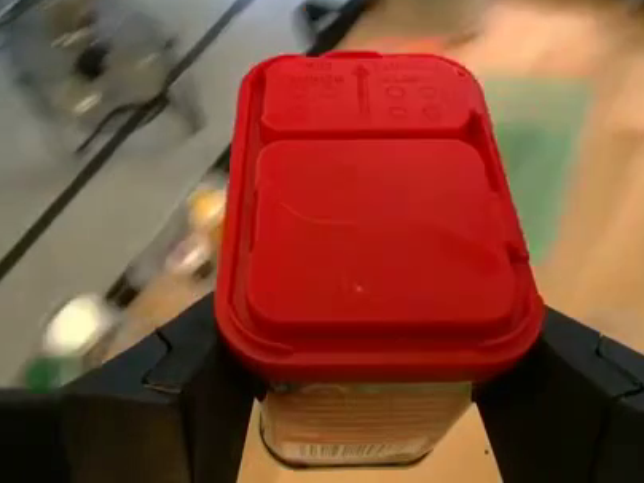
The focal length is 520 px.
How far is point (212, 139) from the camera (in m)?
1.856
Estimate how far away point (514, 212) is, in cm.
8.1
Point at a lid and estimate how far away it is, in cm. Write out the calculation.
Location: (370, 212)
Endpoints: (225, 217), (517, 217)
Span in the image = 517 - 225 = 292 px
Physical span ~ 4.6 cm
Depth = focal length * physical span / span in the image = 520 * 4.6 / 292 = 8.2 cm
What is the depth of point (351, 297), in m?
0.071
